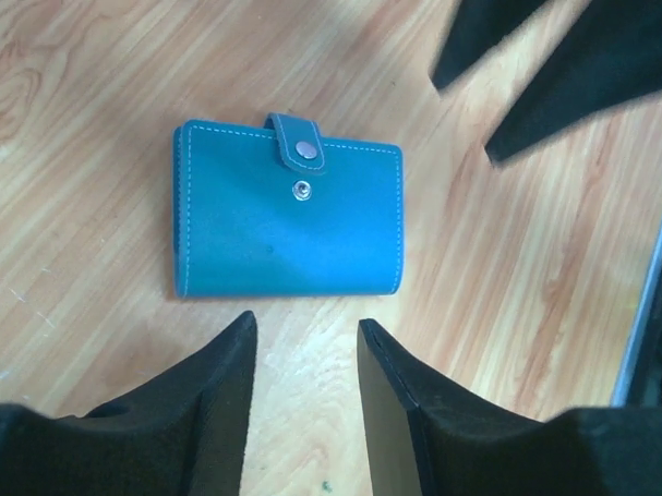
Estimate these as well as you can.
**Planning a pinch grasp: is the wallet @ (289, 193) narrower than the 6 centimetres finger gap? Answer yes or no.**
No

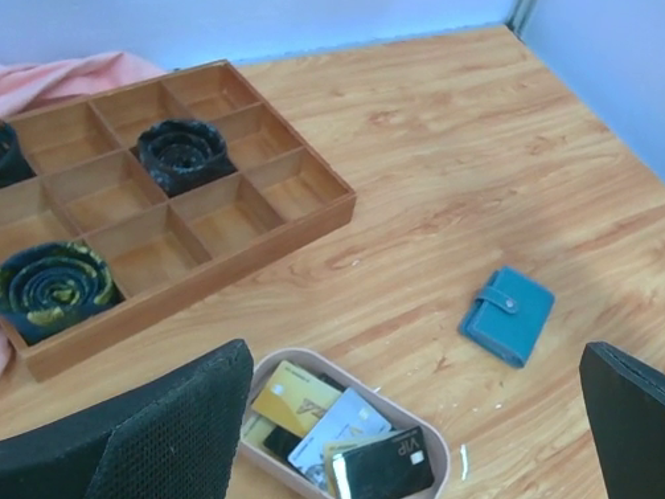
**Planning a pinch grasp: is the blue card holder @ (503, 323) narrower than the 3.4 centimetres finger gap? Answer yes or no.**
No

